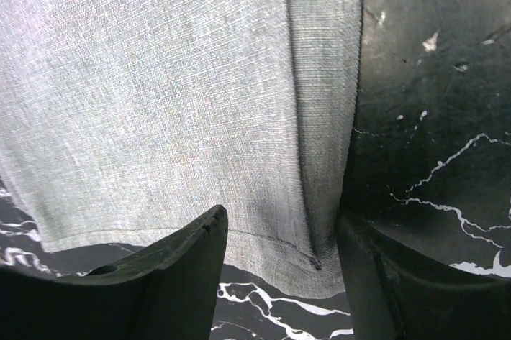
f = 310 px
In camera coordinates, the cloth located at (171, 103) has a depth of 16.2 centimetres.
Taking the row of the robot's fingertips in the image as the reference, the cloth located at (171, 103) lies above it.
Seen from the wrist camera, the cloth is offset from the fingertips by 5.7 centimetres left.
